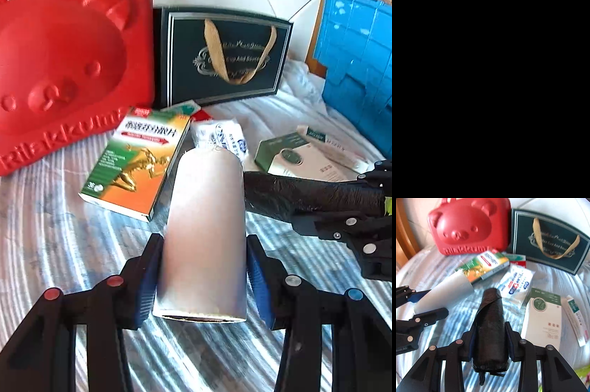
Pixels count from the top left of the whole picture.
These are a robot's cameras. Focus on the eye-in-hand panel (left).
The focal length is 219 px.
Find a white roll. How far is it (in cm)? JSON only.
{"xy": [206, 235], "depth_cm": 10.3}
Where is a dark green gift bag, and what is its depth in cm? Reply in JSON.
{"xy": [223, 61], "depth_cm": 29.1}
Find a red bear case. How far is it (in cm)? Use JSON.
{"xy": [46, 79], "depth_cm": 16.9}
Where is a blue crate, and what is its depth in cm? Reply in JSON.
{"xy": [376, 86], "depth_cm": 27.8}
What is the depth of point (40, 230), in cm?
19.1
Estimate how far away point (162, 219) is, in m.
0.22
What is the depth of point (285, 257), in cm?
20.1
